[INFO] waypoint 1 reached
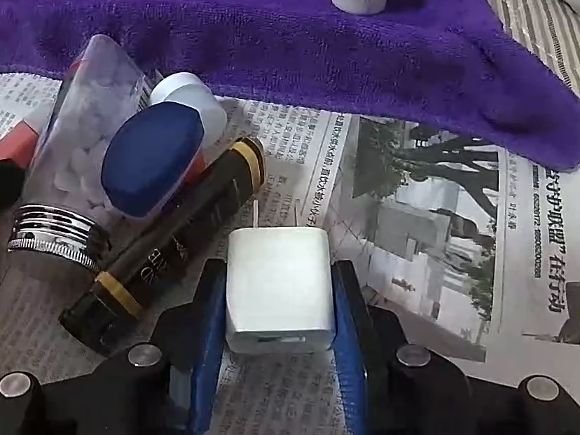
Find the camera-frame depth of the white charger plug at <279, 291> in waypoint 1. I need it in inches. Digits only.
4.0
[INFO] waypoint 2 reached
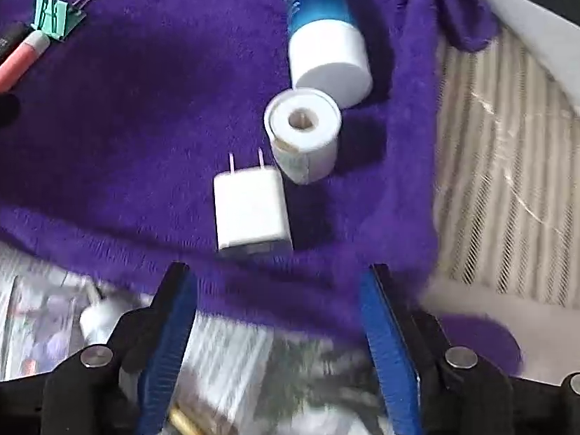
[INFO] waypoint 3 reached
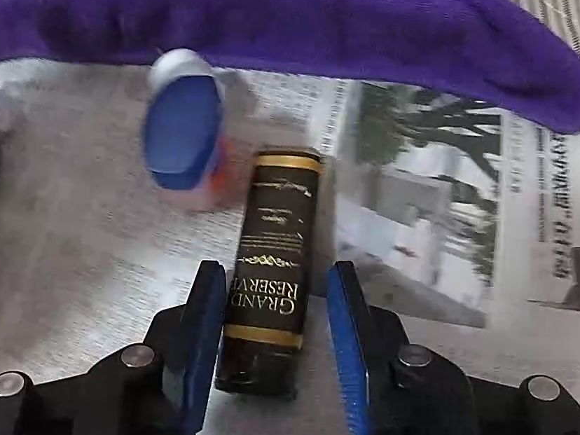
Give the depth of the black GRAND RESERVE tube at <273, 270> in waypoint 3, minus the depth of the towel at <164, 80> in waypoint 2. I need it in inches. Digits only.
-4.3
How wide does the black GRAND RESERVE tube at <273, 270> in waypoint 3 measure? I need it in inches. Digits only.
0.8
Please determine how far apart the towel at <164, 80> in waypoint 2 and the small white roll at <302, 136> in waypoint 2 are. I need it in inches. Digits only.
4.0
